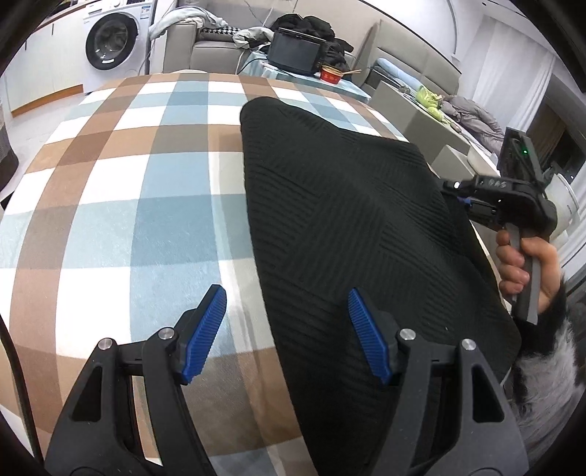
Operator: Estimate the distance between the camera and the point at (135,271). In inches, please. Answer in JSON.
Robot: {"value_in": 5.8}
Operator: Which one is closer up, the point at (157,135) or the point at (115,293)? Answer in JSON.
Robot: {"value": "point at (115,293)"}
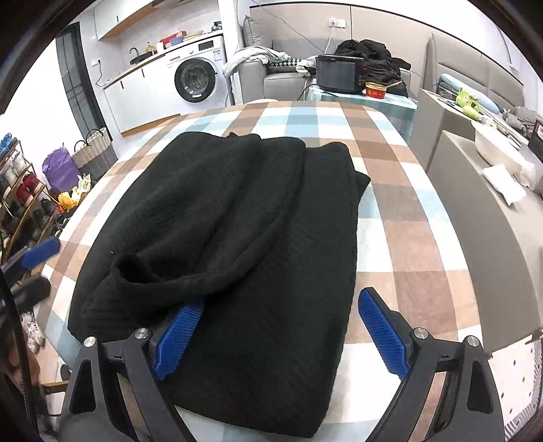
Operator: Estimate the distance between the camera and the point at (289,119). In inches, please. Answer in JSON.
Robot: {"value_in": 17.0}
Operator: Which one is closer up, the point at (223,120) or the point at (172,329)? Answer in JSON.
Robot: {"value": "point at (172,329)"}
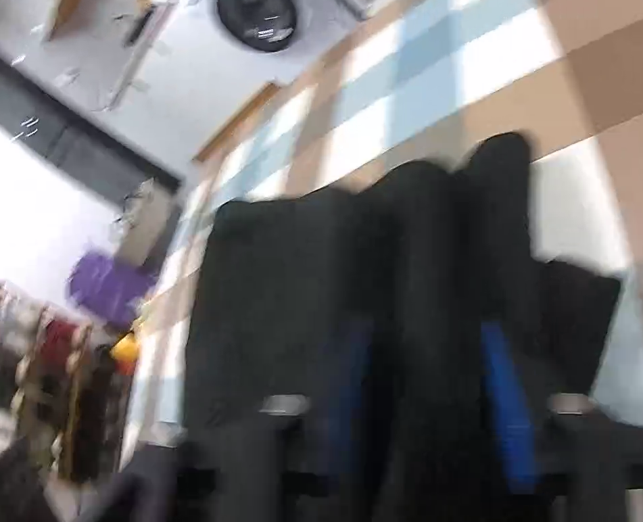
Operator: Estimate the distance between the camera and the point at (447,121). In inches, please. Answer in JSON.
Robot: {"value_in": 9.2}
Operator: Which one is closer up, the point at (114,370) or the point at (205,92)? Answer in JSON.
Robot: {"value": "point at (114,370)"}
